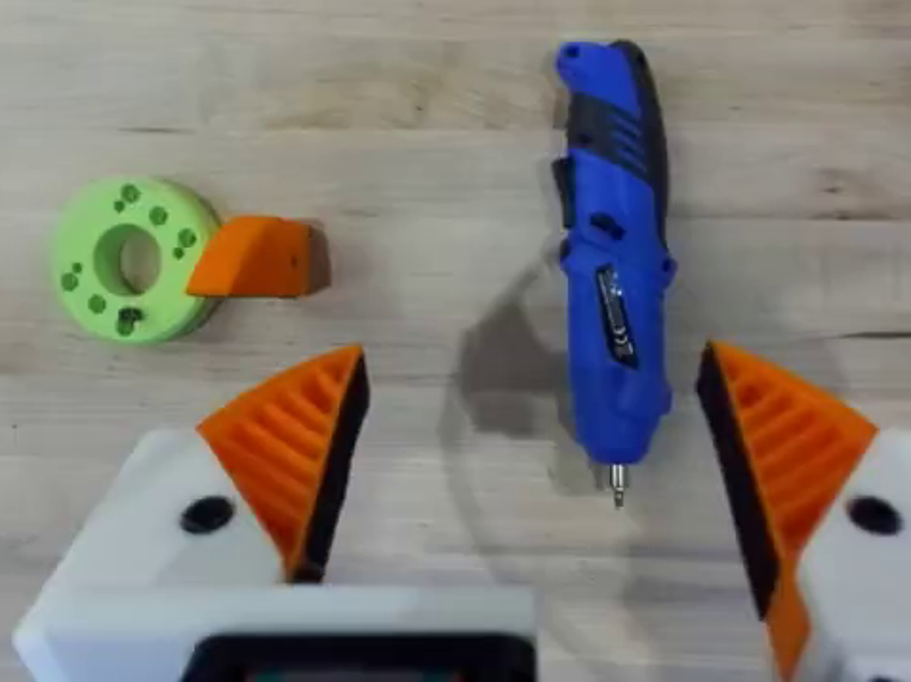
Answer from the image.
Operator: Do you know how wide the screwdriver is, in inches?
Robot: roughly 2.1 inches
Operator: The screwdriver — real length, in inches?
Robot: close to 7.9 inches
